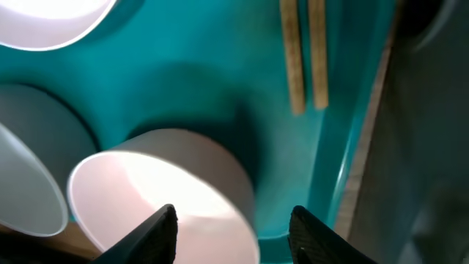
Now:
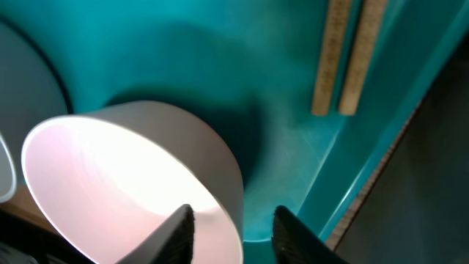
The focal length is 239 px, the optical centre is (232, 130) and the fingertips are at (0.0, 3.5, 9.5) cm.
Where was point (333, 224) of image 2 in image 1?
[335, 208]
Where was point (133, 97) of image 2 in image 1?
[147, 128]
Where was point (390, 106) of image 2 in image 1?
[353, 94]
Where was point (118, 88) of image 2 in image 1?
[134, 122]
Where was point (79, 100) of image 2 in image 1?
[104, 138]
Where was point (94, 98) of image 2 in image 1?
[117, 134]
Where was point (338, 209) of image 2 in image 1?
[335, 193]
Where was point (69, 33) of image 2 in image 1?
[89, 86]
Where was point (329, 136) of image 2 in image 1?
[314, 128]
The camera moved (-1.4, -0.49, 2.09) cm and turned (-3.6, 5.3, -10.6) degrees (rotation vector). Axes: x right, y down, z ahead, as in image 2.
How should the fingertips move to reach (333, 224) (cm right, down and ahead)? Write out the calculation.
In image 1: (335, 208)
Lens distortion: small
With the camera's turn undone = (335, 208) rotated by (3.6, -5.3, 10.6) degrees = (294, 204)
Parallax in x = 294 − 333 = -39 px
Pixels from centre = 294 − 232 = 62 px
Depth = (focal length × move right − pixels from centre × move ahead) / parallax = (239 × (-1.4) − 62 × 2.09) / (-39) = (-334.6 − 129.58) / (-39) = -464.18 / (-39) = 11.9 cm
Right of the camera = (x − centre x) × depth / focal length = (333 − 232) × 11.9 / 239 = 5.0 cm
Down from the camera = (y − centre y) × depth / focal length = (224 − 130) × 11.9 / 239 = 4.7 cm
Offset = (right, down, depth) − fingertips = (5.0, 4.7, 11.9) − (0.0, 3.5, 9.5) = (5.0, 1.2, 2.4) cm
Would closing now pinch that exact spot? no
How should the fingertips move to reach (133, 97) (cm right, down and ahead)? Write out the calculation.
In image 1: (147, 128)
Lens distortion: small
With the camera's turn undone = (147, 128) rotated by (3.6, -5.3, 10.6) degrees = (124, 94)
Parallax in x = 124 − 133 = -9 px, too small to triangulate
Estimated depth ≈ 14.1 cm
Right of the camera = (x − centre x) × depth / focal length = (133 − 232) × 14.1 / 239 = -5.8 cm
Down from the camera = (y − centre y) × depth / focal length = (97 − 130) × 14.1 / 239 = -1.9 cm
Offset = (right, down, depth) − fingertips = (-5.8, -1.9, 14.1) − (0.0, 3.5, 9.5) = (-5.8, -5.4, 4.6) cm
Would closing now pinch that exact spot? no
